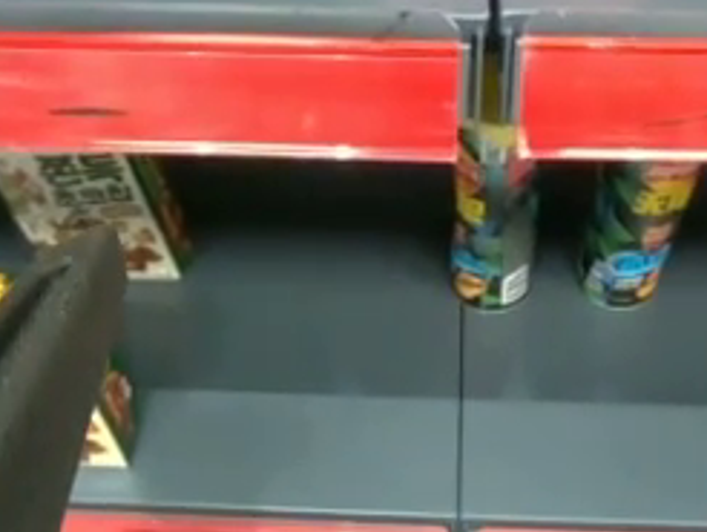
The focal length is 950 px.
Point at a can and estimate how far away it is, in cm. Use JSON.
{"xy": [642, 194], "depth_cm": 66.8}
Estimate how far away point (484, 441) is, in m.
0.691
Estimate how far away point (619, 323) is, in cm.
75.4
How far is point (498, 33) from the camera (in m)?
0.317
